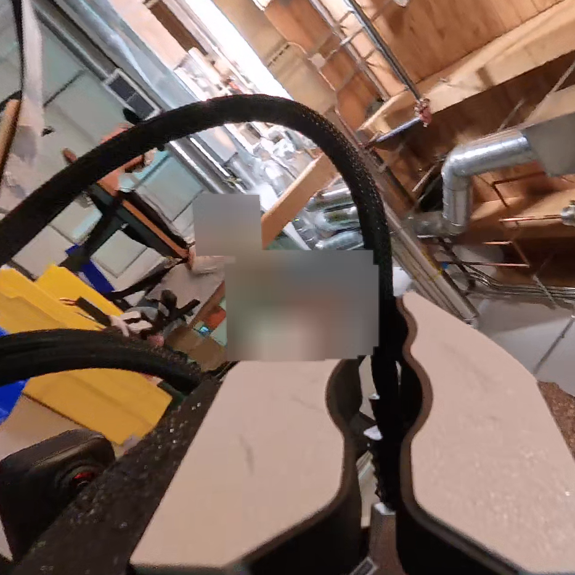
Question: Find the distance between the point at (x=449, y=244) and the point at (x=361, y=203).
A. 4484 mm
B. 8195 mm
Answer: A

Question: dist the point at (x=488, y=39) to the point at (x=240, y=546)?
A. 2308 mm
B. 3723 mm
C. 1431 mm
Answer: B

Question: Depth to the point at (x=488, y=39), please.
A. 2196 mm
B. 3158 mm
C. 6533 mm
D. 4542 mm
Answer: B

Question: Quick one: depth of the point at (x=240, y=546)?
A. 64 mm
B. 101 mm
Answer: A

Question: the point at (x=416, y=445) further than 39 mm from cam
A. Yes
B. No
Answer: A

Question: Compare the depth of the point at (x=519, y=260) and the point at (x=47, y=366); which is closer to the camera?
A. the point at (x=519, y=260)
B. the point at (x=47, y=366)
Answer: B

